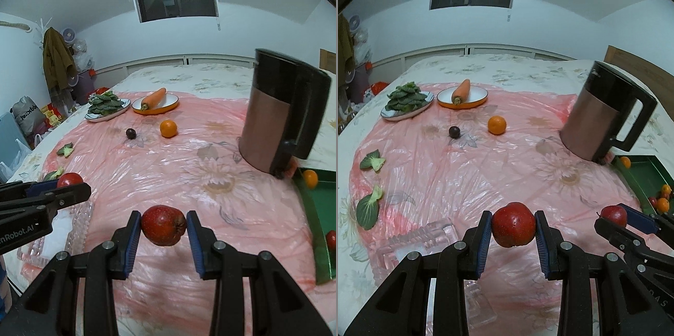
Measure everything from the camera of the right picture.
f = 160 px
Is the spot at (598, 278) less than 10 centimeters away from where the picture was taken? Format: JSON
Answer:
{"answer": true}
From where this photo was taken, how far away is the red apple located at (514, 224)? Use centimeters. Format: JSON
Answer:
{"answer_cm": 9.7}
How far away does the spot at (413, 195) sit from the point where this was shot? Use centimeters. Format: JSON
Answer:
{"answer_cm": 23.0}
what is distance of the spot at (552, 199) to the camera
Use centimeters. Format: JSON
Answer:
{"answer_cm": 25.2}
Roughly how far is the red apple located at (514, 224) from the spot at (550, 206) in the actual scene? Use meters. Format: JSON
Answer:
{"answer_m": 0.161}
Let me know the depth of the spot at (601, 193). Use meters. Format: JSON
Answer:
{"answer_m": 0.276}
